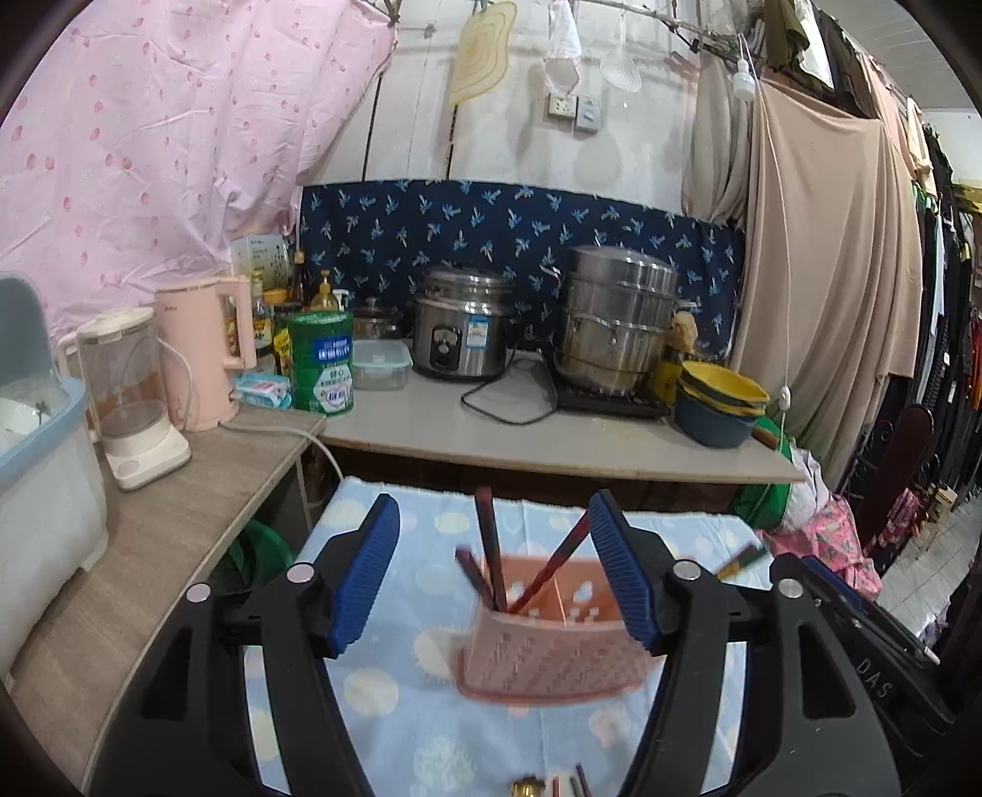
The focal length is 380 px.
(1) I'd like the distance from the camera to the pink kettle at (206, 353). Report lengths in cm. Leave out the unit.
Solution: 47.0
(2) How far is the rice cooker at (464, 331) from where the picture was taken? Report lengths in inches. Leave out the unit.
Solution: 33.4
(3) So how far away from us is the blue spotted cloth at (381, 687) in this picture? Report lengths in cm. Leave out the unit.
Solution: 25.0
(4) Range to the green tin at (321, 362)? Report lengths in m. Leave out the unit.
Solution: 0.618
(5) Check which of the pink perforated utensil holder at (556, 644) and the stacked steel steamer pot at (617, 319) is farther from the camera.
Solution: stacked steel steamer pot
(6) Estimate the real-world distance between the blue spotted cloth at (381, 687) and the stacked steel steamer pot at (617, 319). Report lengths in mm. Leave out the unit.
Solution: 747
